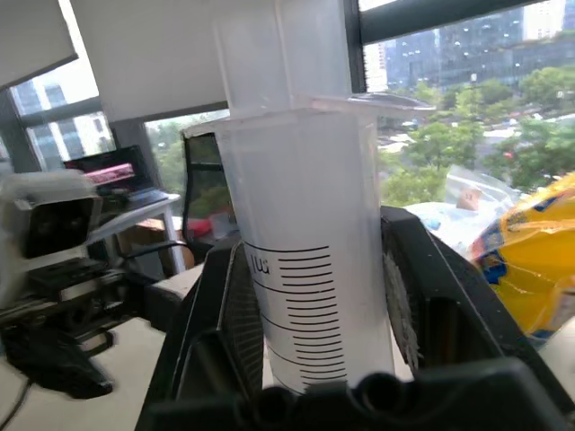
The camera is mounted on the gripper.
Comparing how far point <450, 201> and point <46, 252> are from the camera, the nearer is point <46, 252>.
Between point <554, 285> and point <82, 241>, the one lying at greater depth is point <554, 285>.
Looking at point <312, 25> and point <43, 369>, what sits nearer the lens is point <312, 25>.
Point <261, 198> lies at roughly 7.8 centimetres from the camera.
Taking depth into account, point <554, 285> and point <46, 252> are 34.2 centimetres apart.
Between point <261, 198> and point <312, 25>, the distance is 3.6 centimetres.
